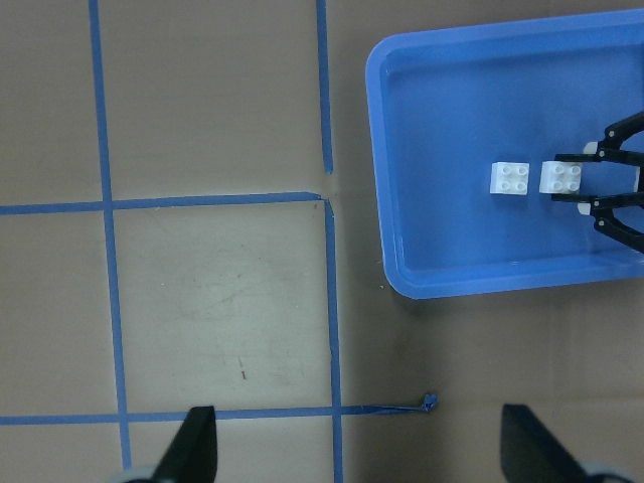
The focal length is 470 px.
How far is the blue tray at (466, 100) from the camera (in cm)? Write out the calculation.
Physical size ≈ 26.5 cm
Opposite edges: (502, 25), (528, 287)
Size in pixels = √((528 − 502)² + (287 − 25)²) = 263 px
Distance from the camera = focal length × physical size / size in pixels = 470 × 26.5 / 263 = 47.4 cm
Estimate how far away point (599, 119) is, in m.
0.494
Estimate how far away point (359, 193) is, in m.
0.505
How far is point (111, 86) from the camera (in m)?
0.502
